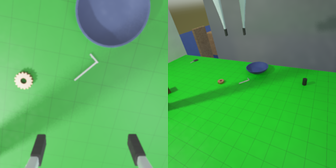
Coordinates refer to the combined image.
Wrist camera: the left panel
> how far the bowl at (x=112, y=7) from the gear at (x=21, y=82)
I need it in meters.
Around 0.188 meters
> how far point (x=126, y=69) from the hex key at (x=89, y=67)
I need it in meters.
Around 0.064 meters
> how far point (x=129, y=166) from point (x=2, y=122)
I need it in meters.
Around 0.263 meters
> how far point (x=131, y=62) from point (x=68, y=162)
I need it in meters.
Around 0.233 meters
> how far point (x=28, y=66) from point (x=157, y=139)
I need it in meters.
Around 0.276 meters
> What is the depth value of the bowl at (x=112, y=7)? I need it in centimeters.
Around 29.3 centimeters
